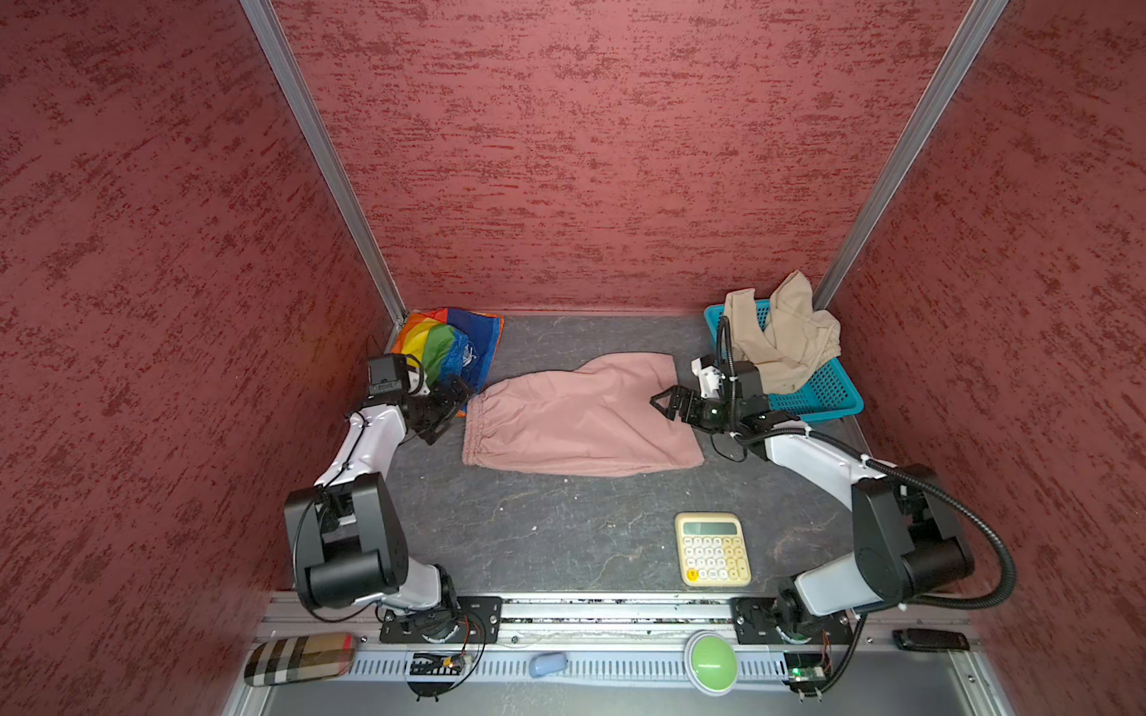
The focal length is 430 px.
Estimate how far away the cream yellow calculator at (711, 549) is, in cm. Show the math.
Edges: (676, 549), (746, 549)
Actual size ~ 13.3 cm
Size in the image = 746 - 676 = 70 px
Distance from the camera = focal length * actual size / size in the image = 430 * 13.3 / 70 = 81.7 cm
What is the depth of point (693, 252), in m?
1.124
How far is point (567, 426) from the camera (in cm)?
100.8
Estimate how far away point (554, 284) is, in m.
1.207
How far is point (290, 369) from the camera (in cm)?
82.1
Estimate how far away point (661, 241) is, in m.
1.097
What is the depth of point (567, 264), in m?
1.148
